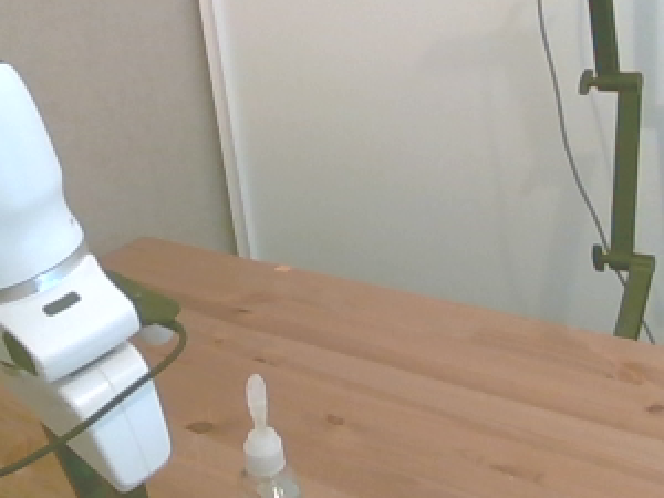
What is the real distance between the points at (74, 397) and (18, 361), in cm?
4.5
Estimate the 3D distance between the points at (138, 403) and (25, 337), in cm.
7.4
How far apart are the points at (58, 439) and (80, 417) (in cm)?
15.2
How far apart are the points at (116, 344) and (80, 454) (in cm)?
17.6
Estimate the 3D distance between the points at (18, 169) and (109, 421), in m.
0.151
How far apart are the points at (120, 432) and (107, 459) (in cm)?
1.6
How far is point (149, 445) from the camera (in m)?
0.501
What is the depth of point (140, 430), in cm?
49.7
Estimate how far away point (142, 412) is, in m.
0.498
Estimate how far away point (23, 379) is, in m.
0.584
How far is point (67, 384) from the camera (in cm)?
48.3
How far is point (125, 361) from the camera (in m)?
0.498
